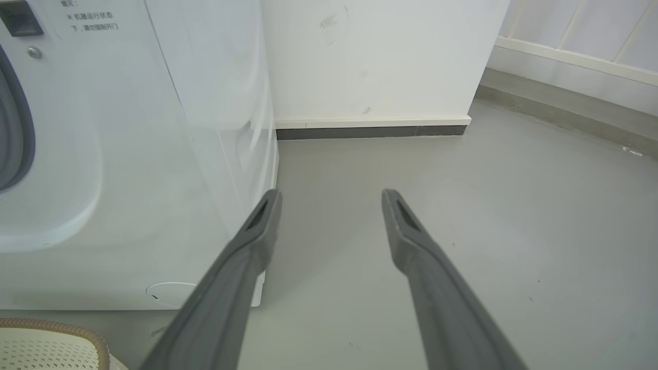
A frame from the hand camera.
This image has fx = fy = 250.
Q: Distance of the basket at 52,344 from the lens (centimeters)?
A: about 33.2 cm
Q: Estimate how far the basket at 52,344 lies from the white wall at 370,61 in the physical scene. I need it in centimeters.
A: about 89.4 cm
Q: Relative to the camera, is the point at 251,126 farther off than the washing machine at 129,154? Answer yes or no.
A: yes
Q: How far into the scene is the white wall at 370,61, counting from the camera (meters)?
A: about 0.759 m
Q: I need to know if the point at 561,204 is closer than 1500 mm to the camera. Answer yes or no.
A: yes
